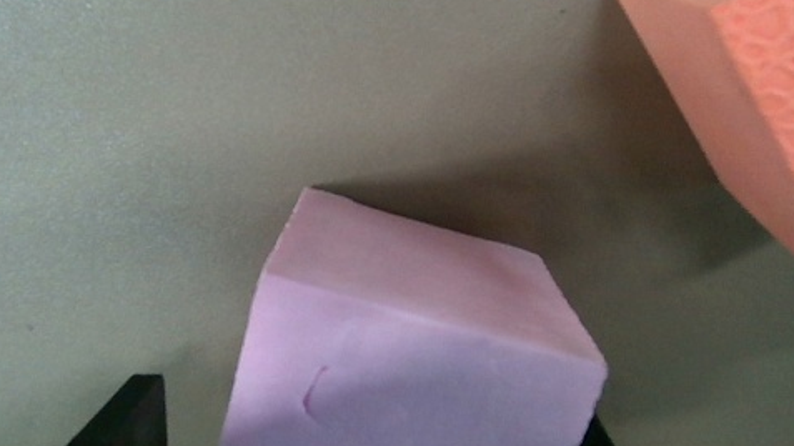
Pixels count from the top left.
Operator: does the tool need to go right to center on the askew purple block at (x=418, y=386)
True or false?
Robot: True
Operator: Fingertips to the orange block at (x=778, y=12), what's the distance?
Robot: 13.0 cm
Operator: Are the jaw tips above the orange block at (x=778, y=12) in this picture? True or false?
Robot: False
